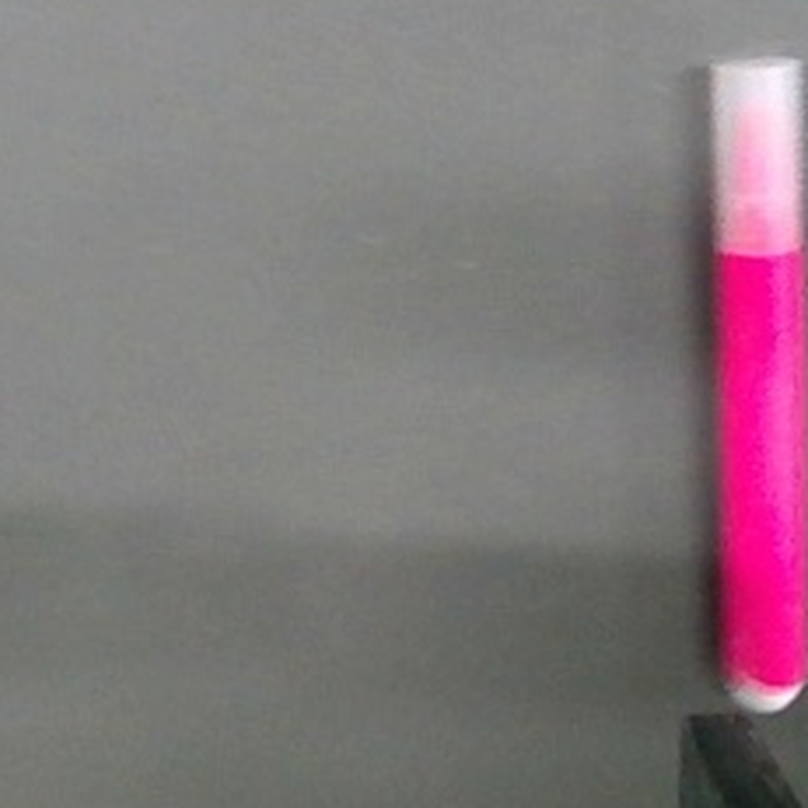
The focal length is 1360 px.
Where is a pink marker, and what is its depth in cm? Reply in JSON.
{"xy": [760, 92], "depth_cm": 25.5}
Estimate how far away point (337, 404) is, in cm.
27.5
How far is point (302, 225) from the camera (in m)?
0.27
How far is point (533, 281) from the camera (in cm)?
26.8
